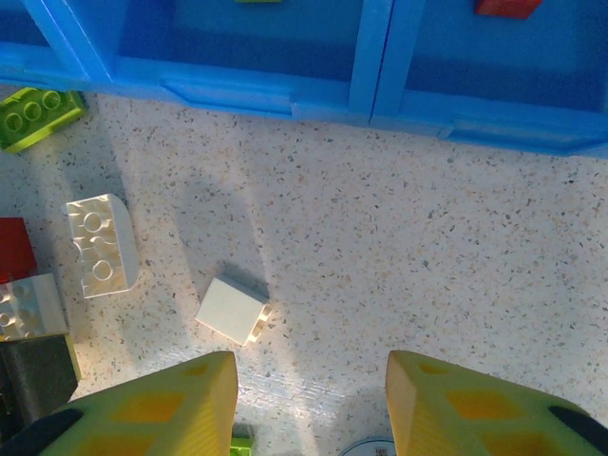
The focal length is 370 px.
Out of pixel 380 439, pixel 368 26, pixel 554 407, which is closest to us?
pixel 554 407

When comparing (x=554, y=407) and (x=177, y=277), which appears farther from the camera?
(x=177, y=277)

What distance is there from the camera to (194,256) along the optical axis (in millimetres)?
257

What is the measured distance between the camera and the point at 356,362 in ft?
0.814

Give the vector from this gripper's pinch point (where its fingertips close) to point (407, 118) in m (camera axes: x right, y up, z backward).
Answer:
(0.050, 0.091, -0.093)

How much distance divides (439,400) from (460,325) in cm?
19.3

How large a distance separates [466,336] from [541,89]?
0.527 ft

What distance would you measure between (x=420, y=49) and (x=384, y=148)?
0.212 feet

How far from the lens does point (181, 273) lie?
258 millimetres

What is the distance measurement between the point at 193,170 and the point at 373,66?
5.72 inches

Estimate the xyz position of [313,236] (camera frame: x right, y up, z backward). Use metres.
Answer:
(0.006, -0.003, -0.248)

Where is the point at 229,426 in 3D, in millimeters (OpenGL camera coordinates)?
(-18, -46, -87)

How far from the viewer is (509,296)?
0.774 ft

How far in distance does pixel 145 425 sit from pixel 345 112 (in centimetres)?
16.5

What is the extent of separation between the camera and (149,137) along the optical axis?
0.257 meters

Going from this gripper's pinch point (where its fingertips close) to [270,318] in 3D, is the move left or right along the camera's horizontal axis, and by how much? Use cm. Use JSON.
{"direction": "left", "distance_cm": 2.5}

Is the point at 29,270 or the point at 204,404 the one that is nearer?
the point at 204,404

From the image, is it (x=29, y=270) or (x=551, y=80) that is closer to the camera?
(x=551, y=80)

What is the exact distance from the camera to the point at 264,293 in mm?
253

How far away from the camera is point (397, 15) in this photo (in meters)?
0.137

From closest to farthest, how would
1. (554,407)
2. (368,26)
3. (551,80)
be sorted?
(554,407), (368,26), (551,80)

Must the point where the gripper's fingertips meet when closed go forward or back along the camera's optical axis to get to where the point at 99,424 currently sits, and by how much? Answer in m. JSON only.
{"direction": "back", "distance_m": 0.034}

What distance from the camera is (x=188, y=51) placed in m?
0.246

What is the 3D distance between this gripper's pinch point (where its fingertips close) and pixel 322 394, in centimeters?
17.6

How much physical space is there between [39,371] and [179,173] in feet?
0.474

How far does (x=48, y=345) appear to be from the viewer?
22.0 cm

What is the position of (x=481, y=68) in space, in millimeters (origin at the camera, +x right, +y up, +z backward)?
(109, 101, -228)
